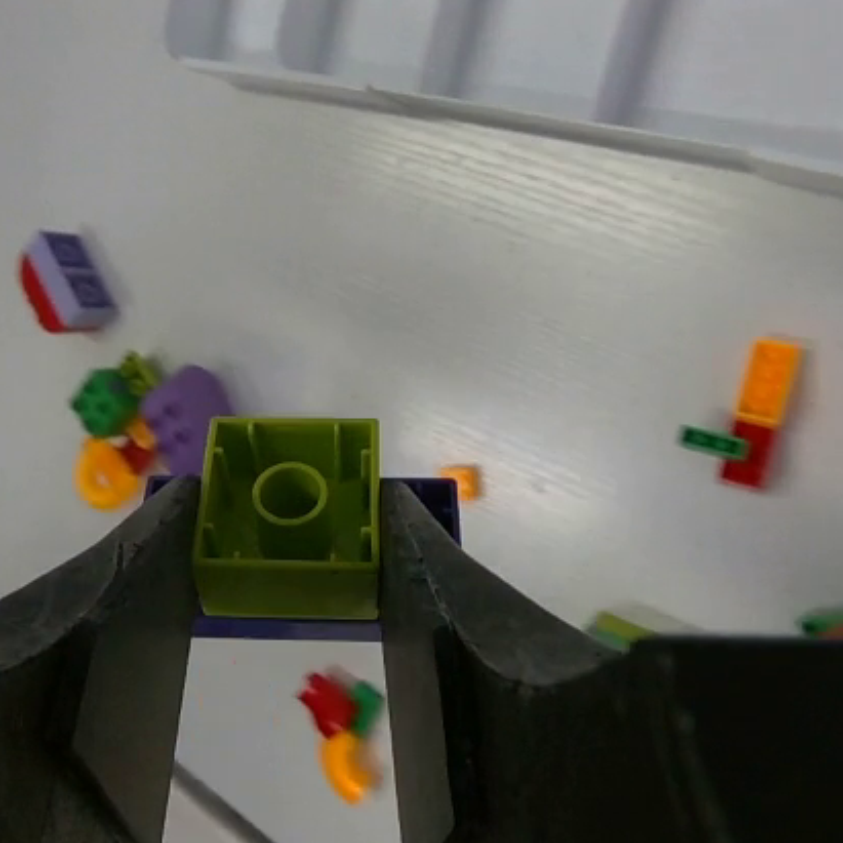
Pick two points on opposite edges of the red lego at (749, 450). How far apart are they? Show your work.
True span ≈ 2.4 cm
Opposite edges: (741, 486), (756, 426)
Span in pixels = √((756 - 741)² + (486 - 426)²) = 62 px
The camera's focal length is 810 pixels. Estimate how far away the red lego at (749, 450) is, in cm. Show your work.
Distance = focal length × true span / span in pixels = 810 × 2.4 / 62 = 31.4 cm
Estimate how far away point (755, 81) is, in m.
0.31
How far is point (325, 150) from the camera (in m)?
0.43
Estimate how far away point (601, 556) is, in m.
0.36
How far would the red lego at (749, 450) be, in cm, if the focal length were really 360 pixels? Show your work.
Distance = focal length × true span / span in pixels = 360 × 2.4 / 62 = 13.9 cm
